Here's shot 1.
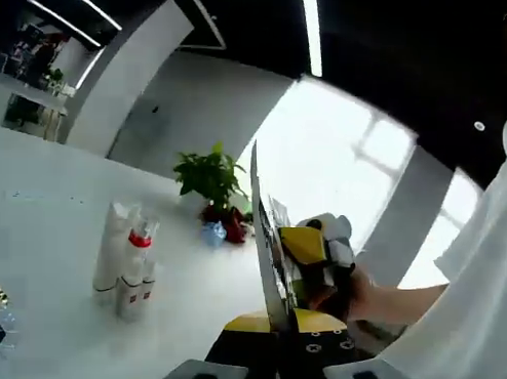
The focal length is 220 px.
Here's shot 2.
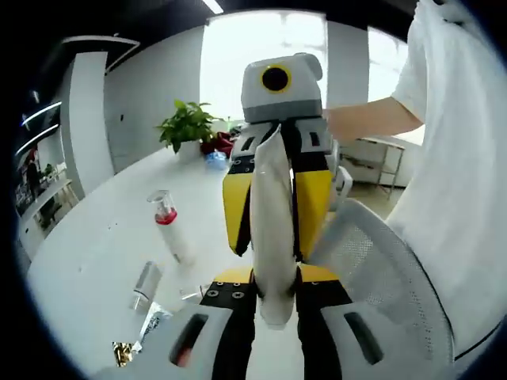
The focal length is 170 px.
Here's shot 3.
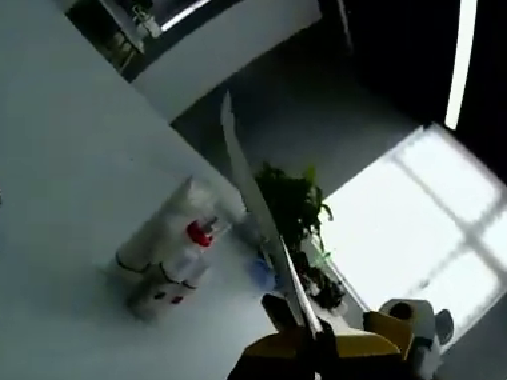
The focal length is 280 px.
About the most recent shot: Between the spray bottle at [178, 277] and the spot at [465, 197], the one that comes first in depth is the spray bottle at [178, 277].
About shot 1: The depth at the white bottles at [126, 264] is 0.9 ft.
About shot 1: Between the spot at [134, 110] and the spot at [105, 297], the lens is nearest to the spot at [105, 297].
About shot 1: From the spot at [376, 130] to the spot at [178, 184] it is 7.4 ft.
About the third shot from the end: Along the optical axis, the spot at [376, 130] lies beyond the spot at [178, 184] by 2.1 ft.
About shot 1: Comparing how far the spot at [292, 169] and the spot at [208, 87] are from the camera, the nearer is the spot at [292, 169].
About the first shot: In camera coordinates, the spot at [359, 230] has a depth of 7.1 ft.
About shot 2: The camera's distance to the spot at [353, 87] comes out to 5.6 ft.
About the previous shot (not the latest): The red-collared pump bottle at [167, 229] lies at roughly 0.8 ft from the camera.
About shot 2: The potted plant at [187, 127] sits 2.5 ft from the camera.
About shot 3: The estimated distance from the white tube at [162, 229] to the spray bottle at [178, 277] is 0.2 ft.
